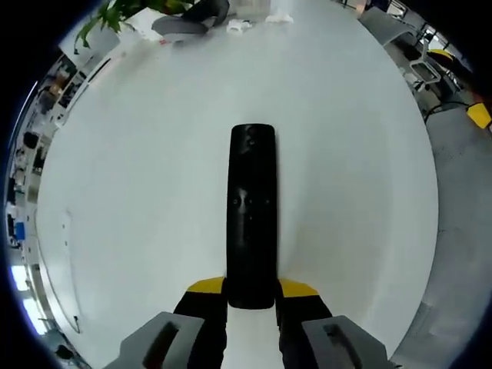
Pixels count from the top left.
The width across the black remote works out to 3.5 centimeters.
